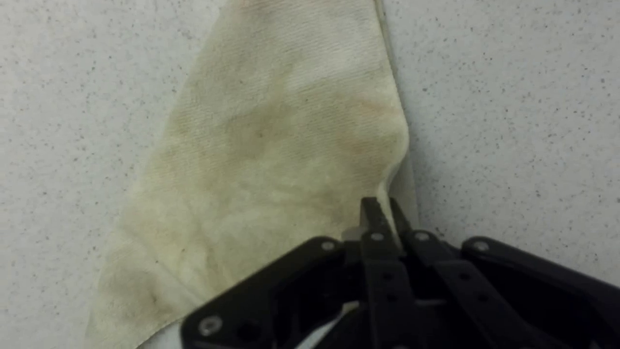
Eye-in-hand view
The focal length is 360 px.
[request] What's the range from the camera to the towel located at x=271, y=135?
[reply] Depth: 23 cm.
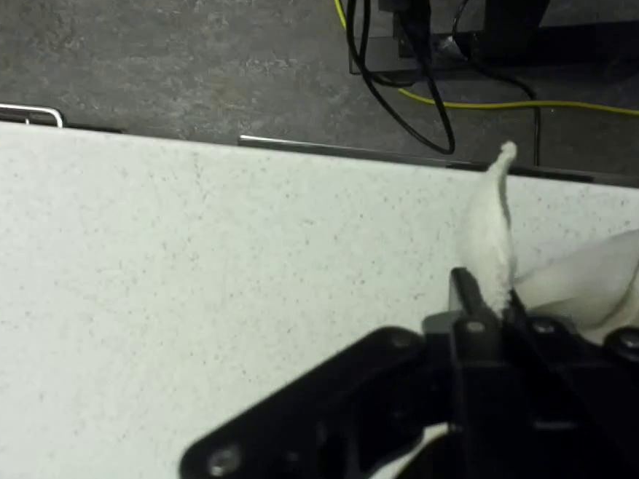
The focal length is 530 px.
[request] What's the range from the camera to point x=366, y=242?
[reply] Depth: 31 cm.
